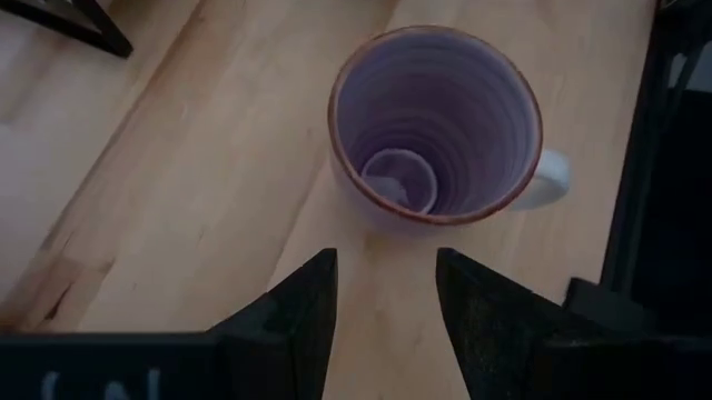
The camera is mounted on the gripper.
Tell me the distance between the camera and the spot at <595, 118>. approximately 0.288 m
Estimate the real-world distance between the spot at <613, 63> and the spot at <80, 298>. approximately 0.431 m
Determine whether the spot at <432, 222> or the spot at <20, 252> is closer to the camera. the spot at <432, 222>
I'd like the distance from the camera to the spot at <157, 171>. approximately 0.238 m
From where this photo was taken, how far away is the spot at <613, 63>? approximately 0.302 m
